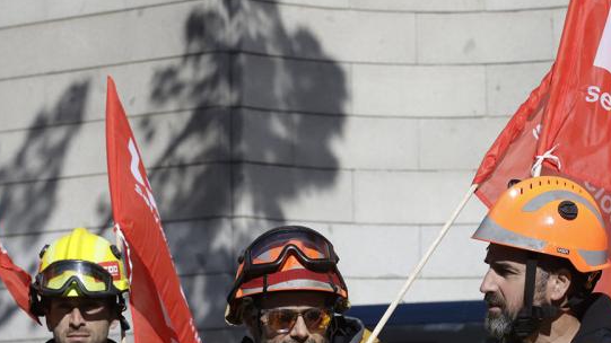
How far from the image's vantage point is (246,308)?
511 cm

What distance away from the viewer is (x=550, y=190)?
5138 mm

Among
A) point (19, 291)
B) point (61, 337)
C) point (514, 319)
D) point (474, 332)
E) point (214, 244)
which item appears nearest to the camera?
point (514, 319)

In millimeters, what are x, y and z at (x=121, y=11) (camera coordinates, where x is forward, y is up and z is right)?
(14386, 1289, -1483)

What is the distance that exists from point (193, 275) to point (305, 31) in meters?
2.16

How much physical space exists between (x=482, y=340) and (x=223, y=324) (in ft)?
15.7

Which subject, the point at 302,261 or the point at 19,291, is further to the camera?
the point at 19,291

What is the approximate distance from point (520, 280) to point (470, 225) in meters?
9.20

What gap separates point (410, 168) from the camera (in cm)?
1426

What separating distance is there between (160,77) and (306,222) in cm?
163

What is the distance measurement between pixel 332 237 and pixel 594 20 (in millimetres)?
7126

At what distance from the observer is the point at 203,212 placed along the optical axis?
44.9ft

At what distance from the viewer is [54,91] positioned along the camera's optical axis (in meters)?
14.7

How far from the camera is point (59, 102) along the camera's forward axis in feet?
48.0

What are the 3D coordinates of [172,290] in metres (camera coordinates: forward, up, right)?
(7.61, -0.51, -0.57)

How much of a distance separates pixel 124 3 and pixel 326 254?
9.55 metres

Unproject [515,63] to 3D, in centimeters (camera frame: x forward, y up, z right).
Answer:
(1427, 87, 170)

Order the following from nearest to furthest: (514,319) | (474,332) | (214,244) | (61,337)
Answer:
(514,319)
(61,337)
(474,332)
(214,244)

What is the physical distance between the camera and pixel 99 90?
14.4 m

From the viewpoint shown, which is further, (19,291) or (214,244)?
(214,244)

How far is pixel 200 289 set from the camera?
13572 millimetres

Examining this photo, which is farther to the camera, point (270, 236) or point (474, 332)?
point (474, 332)

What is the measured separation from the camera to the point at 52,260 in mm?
5891
